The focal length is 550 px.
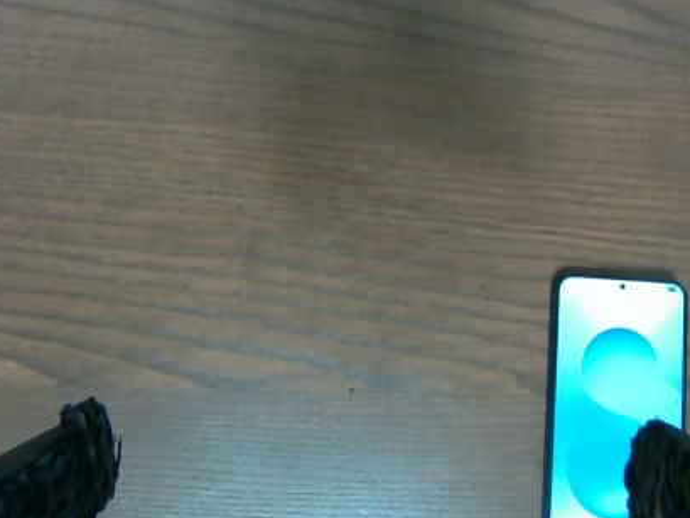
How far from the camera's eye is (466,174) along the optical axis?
305 millimetres

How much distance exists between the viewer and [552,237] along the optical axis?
303 mm

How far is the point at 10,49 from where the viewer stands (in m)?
0.302

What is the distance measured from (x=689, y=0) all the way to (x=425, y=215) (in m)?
0.211

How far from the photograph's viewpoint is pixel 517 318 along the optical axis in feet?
0.978

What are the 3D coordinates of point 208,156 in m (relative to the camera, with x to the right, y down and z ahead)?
(-0.073, -0.056, 0.300)

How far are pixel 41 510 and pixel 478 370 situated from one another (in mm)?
244

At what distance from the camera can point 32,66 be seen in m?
0.302

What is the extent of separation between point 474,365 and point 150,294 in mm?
177

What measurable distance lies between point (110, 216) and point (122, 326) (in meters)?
0.058

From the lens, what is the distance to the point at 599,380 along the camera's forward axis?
0.946 ft

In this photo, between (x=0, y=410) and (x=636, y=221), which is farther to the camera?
(x=636, y=221)

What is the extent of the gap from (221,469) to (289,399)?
0.162ft

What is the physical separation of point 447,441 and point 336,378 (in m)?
0.069

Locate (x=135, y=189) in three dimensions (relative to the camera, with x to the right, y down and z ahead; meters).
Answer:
(-0.111, -0.037, 0.297)

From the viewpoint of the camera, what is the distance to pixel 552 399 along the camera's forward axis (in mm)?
290

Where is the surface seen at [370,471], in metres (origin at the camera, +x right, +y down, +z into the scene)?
(0.014, 0.112, 0.288)

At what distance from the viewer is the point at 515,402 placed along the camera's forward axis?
11.56 inches

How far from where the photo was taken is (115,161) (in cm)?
29.8
